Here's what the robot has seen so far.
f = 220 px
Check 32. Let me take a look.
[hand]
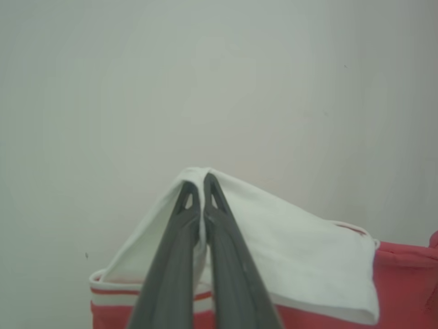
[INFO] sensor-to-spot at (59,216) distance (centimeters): 27.7
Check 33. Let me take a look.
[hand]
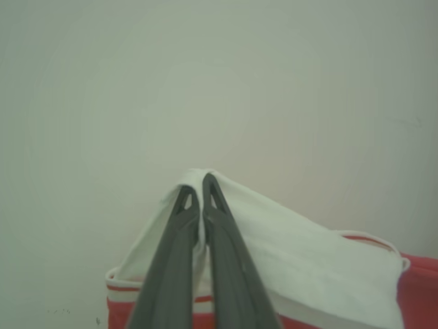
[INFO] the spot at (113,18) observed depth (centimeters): 21.5
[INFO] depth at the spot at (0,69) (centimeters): 17.1
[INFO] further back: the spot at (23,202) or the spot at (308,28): spot at (308,28)
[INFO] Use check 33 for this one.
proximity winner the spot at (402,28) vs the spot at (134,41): spot at (134,41)
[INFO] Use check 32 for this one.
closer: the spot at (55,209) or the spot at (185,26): spot at (55,209)
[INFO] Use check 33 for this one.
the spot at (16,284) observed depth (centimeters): 17.2
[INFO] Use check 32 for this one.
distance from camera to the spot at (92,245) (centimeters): 30.5
